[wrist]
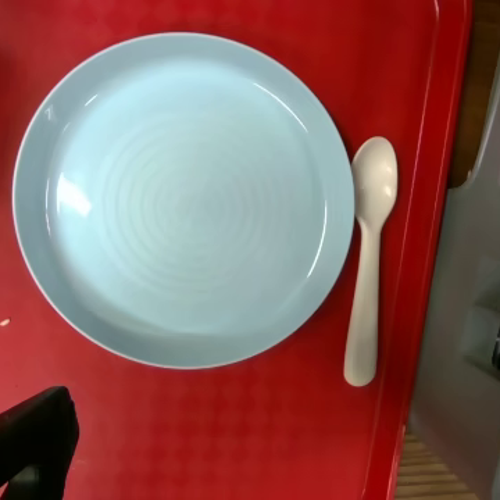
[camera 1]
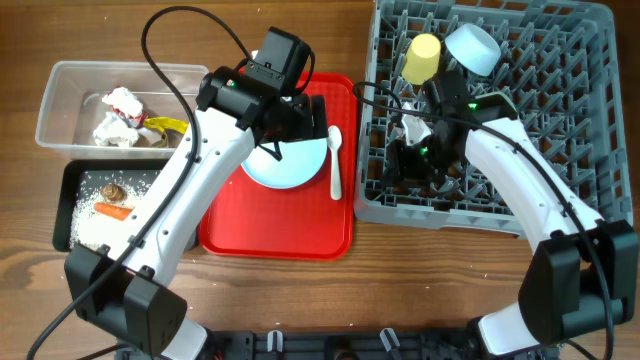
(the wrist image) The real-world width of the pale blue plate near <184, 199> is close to 188 millimeters.
